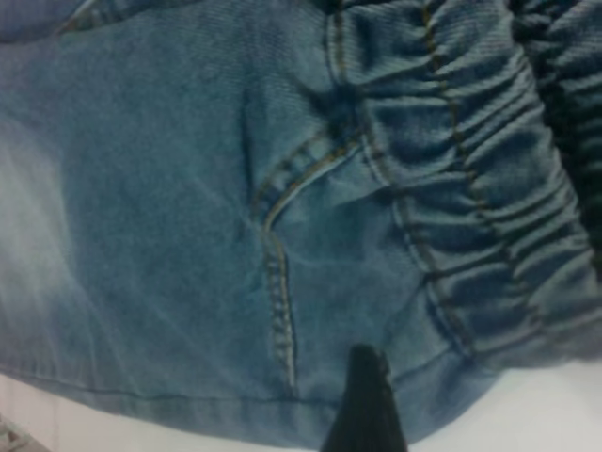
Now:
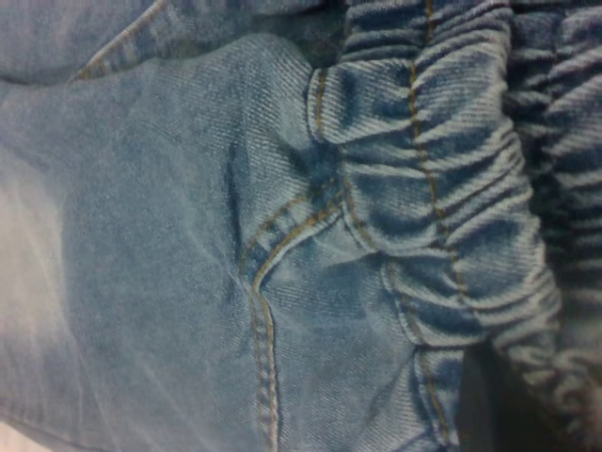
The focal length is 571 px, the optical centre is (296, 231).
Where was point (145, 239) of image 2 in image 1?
[150, 192]
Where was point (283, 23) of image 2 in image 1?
out of view
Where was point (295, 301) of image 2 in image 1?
[307, 235]
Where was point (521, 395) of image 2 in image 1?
on the gripper
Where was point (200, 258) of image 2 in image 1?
[208, 205]
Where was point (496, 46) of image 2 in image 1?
out of view
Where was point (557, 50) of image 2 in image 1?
out of view
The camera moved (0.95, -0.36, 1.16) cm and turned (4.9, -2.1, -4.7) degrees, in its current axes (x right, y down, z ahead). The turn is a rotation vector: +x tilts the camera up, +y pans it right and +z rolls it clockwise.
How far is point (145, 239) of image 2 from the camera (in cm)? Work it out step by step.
Same point in image 1: (150, 192)
Lens distortion: small
Without the rotation = (150, 192) rotated by (-4.9, 2.1, 4.7) degrees = (174, 230)
Parallax in x = 174 − 145 = 29 px
Pixels from centre = 174 − 296 = -122 px
Depth = (focal length × move right − pixels from centre × move ahead) ÷ parallax = (571 × 0.95 − (-122) × 1.16) ÷ 29 = (542.45 − (-141.52)) ÷ 29 = 683.97 ÷ 29 = 23.6 cm
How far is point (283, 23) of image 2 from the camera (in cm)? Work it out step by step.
Same point in image 1: out of view, so can't triangulate
Depth ≈ 15.8 cm
